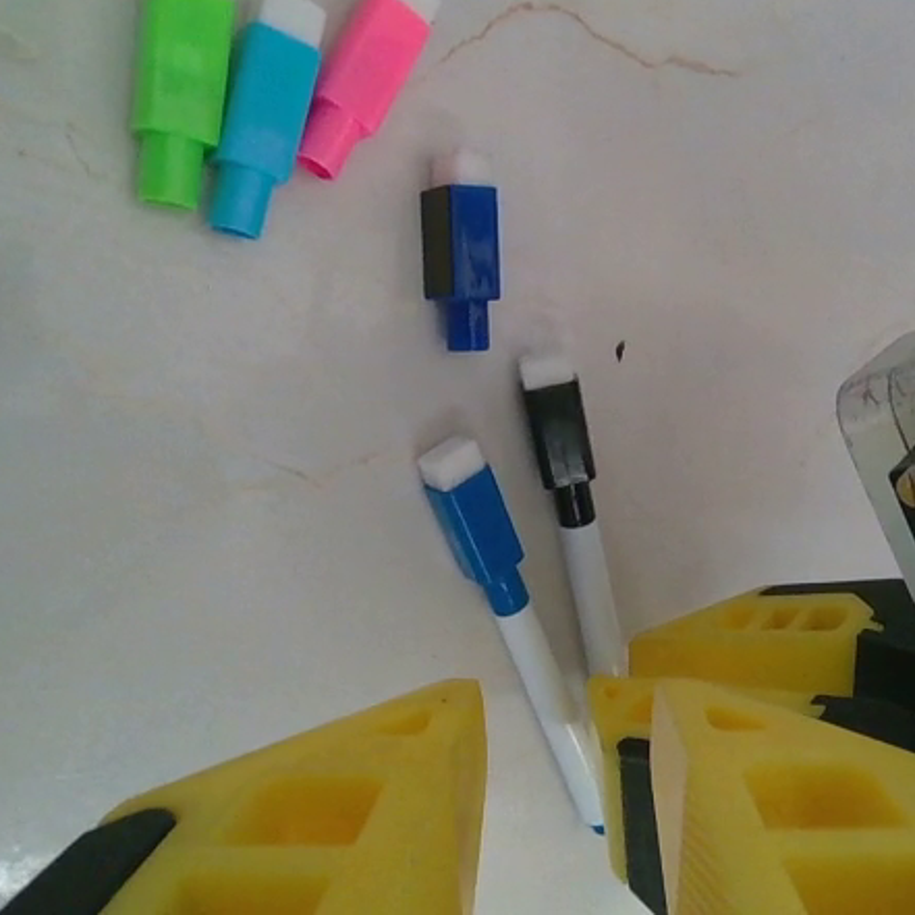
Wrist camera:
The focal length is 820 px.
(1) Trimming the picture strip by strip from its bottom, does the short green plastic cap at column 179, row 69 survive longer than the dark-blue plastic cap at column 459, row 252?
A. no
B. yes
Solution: B
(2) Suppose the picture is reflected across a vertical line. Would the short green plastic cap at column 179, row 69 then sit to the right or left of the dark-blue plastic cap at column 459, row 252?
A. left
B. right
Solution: B
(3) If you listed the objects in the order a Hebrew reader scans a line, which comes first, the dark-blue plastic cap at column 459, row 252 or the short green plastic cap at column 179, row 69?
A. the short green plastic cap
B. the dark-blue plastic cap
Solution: B
